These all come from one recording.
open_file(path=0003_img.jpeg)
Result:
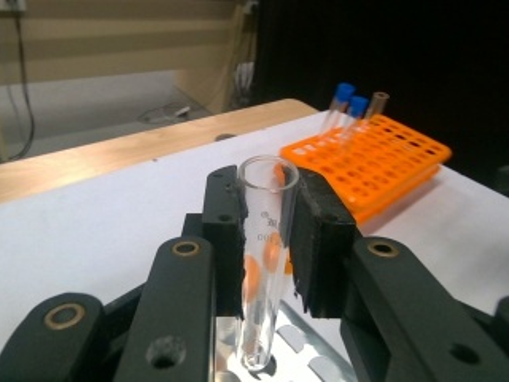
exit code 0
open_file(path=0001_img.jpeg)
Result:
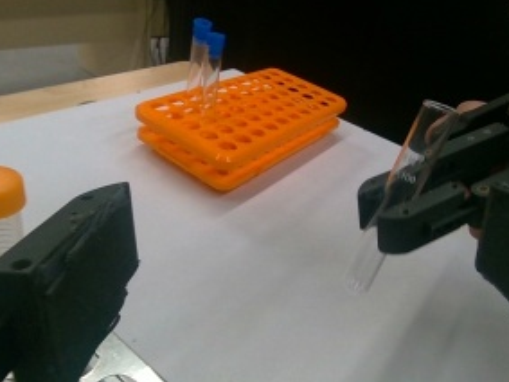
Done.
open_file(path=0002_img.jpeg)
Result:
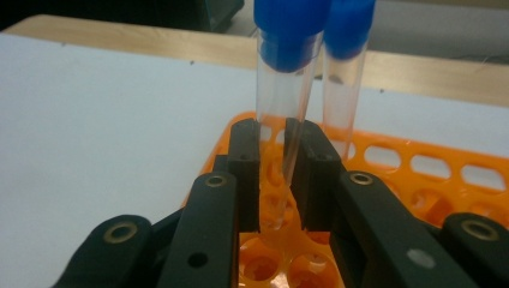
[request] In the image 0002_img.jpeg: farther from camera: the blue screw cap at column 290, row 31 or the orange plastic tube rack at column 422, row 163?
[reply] The orange plastic tube rack, I'd say.
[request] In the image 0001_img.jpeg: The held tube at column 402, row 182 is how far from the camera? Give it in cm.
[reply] I'd say 16.5cm.
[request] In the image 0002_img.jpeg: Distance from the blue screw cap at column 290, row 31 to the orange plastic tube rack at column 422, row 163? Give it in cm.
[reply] ~12.6cm
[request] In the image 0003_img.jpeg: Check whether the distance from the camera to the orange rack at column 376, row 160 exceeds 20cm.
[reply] Yes
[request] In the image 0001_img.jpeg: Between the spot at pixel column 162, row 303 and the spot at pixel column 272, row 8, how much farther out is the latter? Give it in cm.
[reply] The spot at pixel column 272, row 8 sits 99.2cm further back.
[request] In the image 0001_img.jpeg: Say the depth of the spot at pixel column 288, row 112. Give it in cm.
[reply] Somewhere near 43.3cm.
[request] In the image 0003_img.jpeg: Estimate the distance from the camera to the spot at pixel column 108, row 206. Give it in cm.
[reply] The depth is 35.6cm.
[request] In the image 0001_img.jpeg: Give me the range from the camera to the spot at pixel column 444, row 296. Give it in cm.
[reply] Its depth is about 31.2cm.
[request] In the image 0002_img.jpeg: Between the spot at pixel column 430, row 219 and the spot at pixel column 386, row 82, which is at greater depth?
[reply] the spot at pixel column 386, row 82
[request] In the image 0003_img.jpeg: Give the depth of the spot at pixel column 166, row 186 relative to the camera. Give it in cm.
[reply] It's roughly 40.0cm from the lens.
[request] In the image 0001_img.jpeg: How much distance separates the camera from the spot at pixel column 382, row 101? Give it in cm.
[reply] Maybe 107.9cm.
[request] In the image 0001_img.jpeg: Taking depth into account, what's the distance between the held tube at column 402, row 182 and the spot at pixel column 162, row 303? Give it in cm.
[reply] Around 17.7cm, point to point.
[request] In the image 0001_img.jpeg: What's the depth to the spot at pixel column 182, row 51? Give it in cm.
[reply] Estimated at 150.8cm.
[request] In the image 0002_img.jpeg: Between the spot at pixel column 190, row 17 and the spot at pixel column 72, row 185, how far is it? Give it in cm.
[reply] I'd say 135.9cm.
